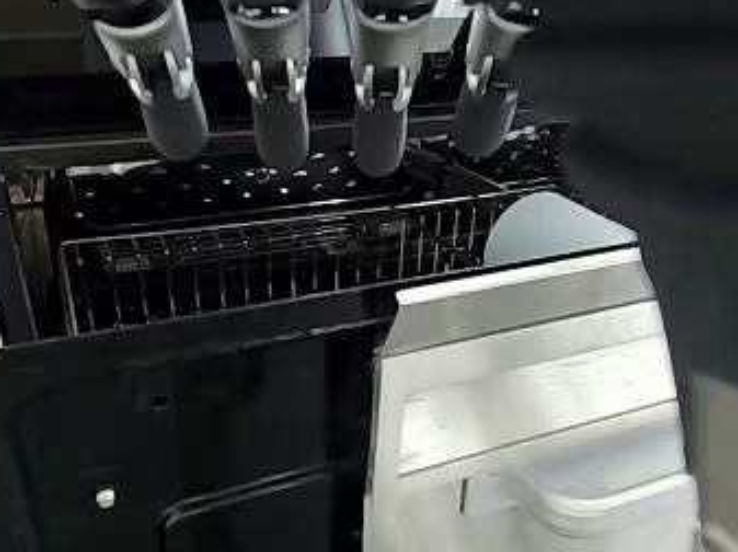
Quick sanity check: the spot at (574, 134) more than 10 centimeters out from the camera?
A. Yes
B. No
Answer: B
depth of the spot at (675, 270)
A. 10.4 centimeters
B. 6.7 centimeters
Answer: B
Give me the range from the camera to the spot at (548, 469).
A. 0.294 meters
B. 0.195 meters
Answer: A
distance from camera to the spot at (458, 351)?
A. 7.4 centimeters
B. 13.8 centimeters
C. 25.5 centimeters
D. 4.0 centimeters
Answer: C
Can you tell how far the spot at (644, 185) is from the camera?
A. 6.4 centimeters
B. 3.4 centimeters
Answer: A
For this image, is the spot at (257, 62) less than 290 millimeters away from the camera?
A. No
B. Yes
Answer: B
